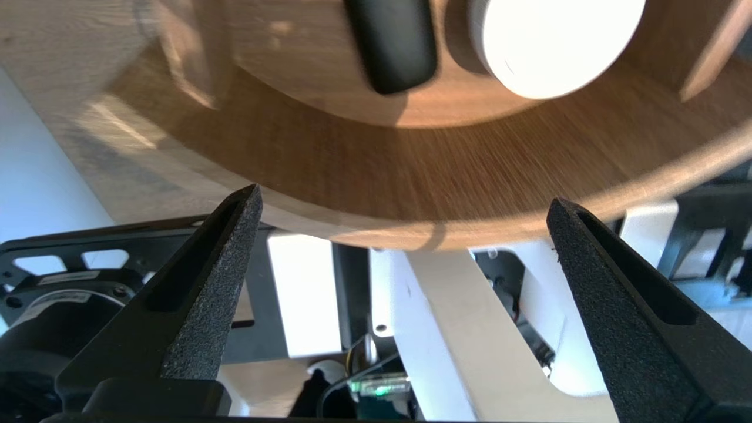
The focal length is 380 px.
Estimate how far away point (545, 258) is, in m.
0.280
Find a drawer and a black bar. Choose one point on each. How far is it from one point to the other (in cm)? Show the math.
Drawer: at (410, 177), depth ≈ 22.5 cm
Black bar: at (390, 47), depth ≈ 21.8 cm
Difference in the image plane ≈ 7.5 cm
Depth difference = 22.5 - 21.8 = 0.7 cm
Total distance = √(difference in the image plane² + depth difference²) = √(7.5² + 0.7²) = 7.5 cm
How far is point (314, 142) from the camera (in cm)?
22.3
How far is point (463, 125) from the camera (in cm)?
27.2
